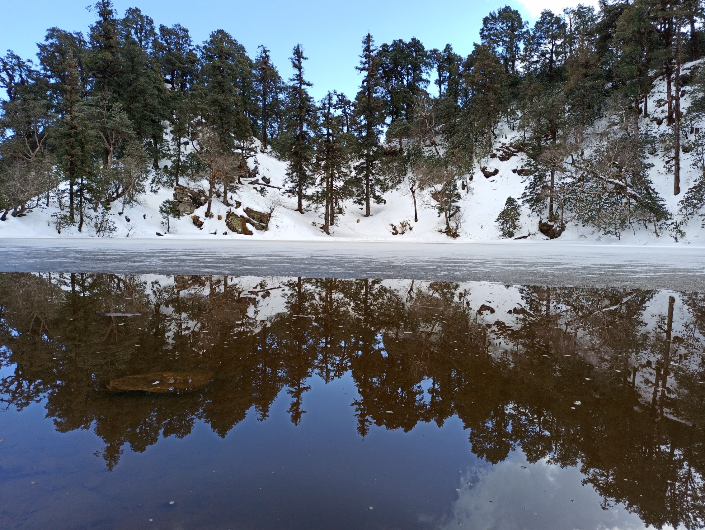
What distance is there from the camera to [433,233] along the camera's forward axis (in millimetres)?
33281

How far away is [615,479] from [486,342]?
1707 mm

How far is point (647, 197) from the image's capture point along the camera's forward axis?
986 inches

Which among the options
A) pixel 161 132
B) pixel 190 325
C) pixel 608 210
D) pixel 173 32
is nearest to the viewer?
pixel 190 325

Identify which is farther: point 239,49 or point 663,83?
point 239,49

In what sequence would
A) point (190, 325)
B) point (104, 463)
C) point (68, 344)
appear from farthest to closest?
point (190, 325)
point (68, 344)
point (104, 463)

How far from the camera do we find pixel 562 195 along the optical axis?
28328 mm

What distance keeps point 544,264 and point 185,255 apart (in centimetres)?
1108

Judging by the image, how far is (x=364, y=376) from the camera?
2.43m

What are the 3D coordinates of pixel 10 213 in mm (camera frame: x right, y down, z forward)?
(-25138, -3751, 26938)

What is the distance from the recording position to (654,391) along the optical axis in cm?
221

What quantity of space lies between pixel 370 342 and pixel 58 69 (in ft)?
163

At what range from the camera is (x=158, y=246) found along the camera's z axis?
17672 mm

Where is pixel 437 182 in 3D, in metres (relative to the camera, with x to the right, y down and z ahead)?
(7.81, -7.64, 33.81)

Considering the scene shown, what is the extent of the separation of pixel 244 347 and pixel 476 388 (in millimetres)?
1764

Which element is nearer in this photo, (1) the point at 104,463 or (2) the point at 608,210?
(1) the point at 104,463

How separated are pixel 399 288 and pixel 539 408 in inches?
161

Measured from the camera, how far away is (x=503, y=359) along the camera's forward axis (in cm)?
275

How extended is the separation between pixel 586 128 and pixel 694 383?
37.2 meters

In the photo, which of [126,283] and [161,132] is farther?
[161,132]

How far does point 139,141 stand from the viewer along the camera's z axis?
35.1m

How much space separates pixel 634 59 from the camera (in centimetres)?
3039

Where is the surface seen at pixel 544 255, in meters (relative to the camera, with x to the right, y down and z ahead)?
(7.63, -0.37, 14.56)
